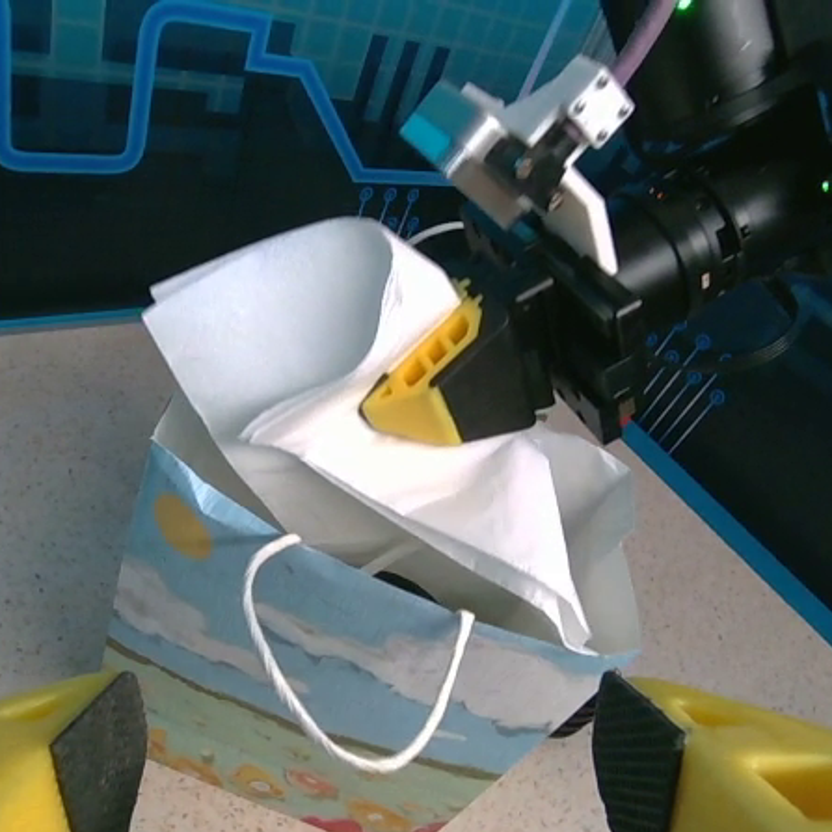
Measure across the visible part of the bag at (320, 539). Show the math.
Real size ≈ 22.8 cm
Edge pixels: (179, 388), (522, 756)
Apparent size = √((522 - 179)² + (756 - 388)²) = 503 px
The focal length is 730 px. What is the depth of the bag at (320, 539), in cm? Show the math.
Distance = focal length · real size / apparent size = 730 · 22.8 / 503 = 33.1 cm
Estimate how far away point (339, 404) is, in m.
0.276
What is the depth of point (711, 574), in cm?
75.5
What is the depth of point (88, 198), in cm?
66.6
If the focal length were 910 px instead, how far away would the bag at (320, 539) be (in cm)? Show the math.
Distance = focal length · real size / apparent size = 910 · 22.8 / 503 = 41.2 cm
